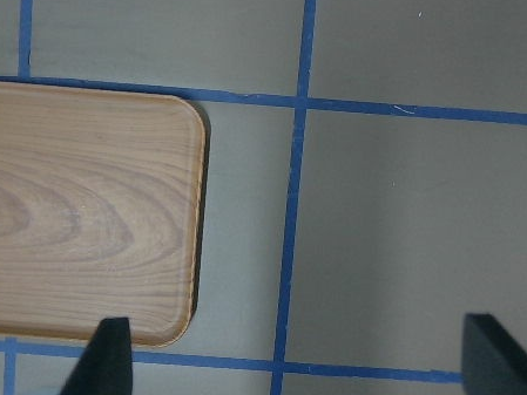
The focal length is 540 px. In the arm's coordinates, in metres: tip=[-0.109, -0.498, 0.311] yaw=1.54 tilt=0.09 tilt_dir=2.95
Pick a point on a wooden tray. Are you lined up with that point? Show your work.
Wooden tray: pixel (24, 210)
Where the gripper would land: (263, 189)
Gap right in the picture ≈ -0.213 m
Gap up in the picture ≈ -0.015 m
Picture right, in the arm's axes = (cos(yaw), sin(yaw)) = (cos(1.54), sin(1.54)) = (0.031, 1.000)
Picture up, in the arm's axes = (-sin(yaw), cos(yaw)) = (-1.000, 0.031)
Move = gap right * picture right + gap up * picture up = -0.213 * (0.031, 1.000) + (-0.015) * (-1.000, 0.031) = (0.008, -0.213) m
New position = tip + move = (-0.109, -0.498) + (0.008, -0.213) = (-0.101, -0.711) m
Distance to move = sqrt(0.008^2 + (-0.213)^2) = 0.213 m
Lined up (within 0.02 m)? 0.213 >= 0.02, so no
